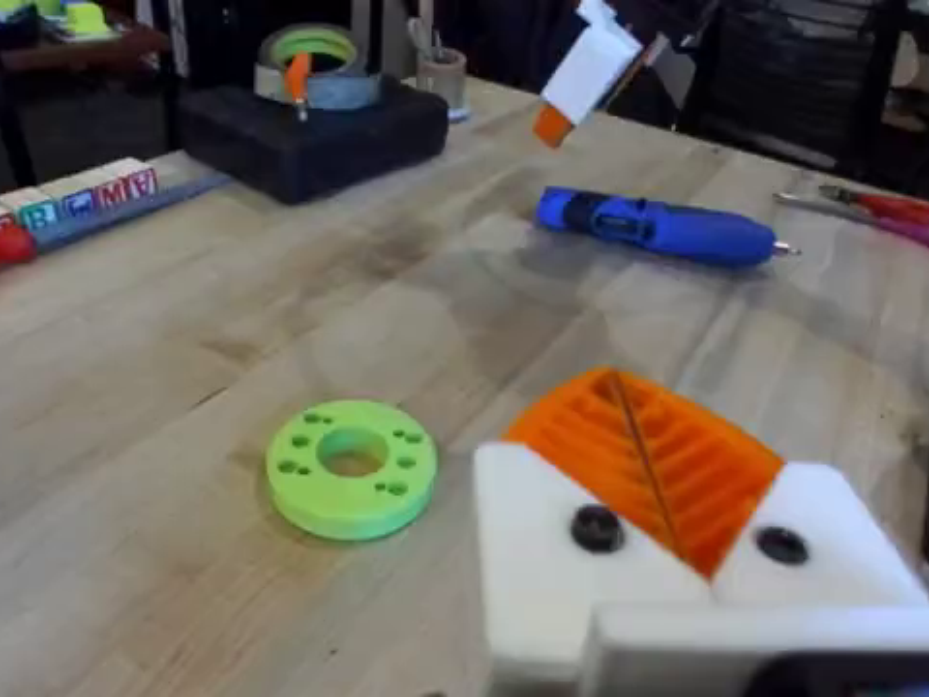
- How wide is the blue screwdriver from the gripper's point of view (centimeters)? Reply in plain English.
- The breadth of the blue screwdriver is about 4.1 cm.
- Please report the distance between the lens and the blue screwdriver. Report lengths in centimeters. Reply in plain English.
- The depth of the blue screwdriver is 59.8 cm.
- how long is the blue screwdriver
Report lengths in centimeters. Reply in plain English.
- The overall length of the blue screwdriver works out to 24.6 cm.
